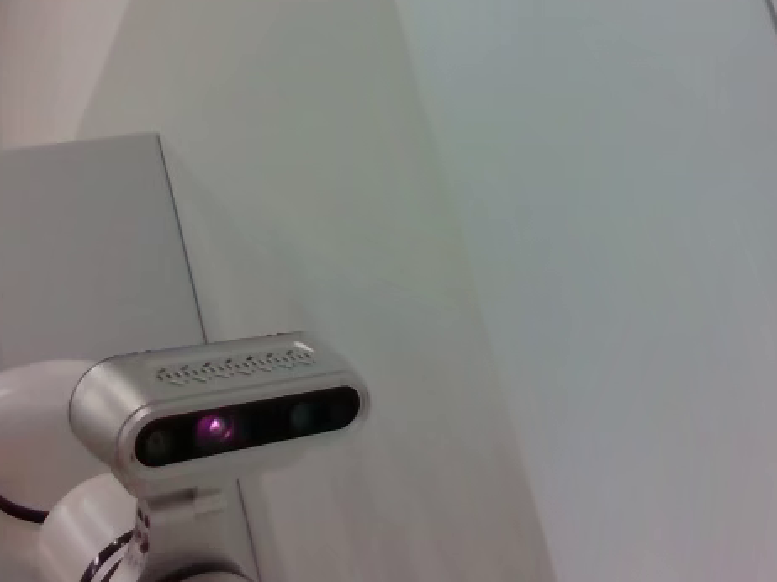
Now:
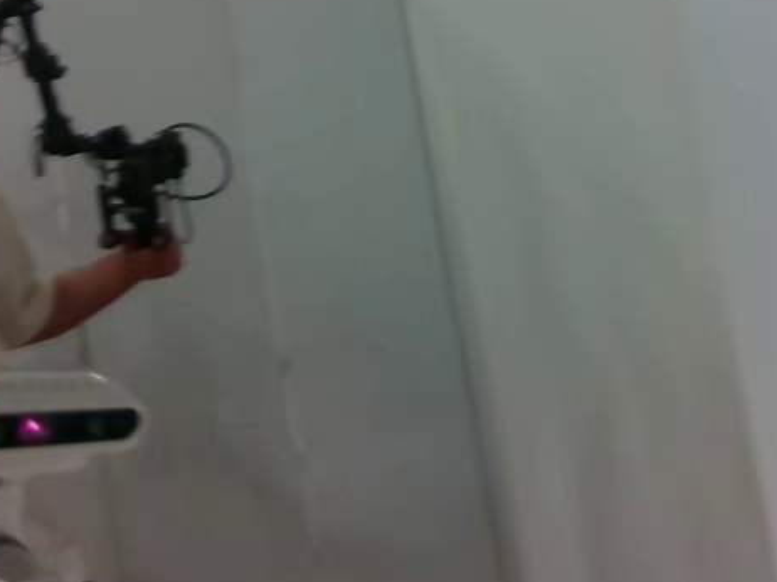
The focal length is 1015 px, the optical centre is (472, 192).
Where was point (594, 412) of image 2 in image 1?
[396, 564]
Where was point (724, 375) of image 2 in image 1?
[518, 497]
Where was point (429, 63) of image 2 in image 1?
[200, 228]
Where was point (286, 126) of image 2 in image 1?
[46, 307]
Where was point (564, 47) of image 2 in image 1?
[336, 197]
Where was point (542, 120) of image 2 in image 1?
[320, 270]
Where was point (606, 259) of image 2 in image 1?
[395, 400]
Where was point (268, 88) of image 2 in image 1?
[24, 268]
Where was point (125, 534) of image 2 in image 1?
out of view
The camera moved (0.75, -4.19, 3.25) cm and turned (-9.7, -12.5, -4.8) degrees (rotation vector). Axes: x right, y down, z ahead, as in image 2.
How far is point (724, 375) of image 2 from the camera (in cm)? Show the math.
Same point in image 1: (518, 497)
Lens distortion: small
Corrected for the turn = (518, 497) rotated by (9.7, 12.5, 4.8) degrees = (721, 335)
Shift in y = 335 − 375 = -40 px
Pixels from centre = 335 − 192 = 143 px
Depth = (focal length × move down − pixels from centre × move ahead) / shift = (1015 × (-4.19) − 143 × 3.25) / (-40) = (-4252.85 − 464.75) / (-40) = -4717.6 / (-40) = 117.9 cm
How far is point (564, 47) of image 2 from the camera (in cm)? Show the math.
Same point in image 1: (336, 197)
Lens distortion: small
Corrected for the turn = (336, 197) rotated by (9.7, 12.5, 4.8) degrees = (566, 21)
Shift in y = 21 − 47 = -26 px
Pixels from centre = 21 − 192 = -171 px
Depth = (focal length × move down − pixels from centre × move ahead) / shift = (1015 × (-4.19) − (-171) × 3.25) / (-26) = (-4252.85 − (-555.75)) / (-26) = -3697.1 / (-26) = 142.2 cm
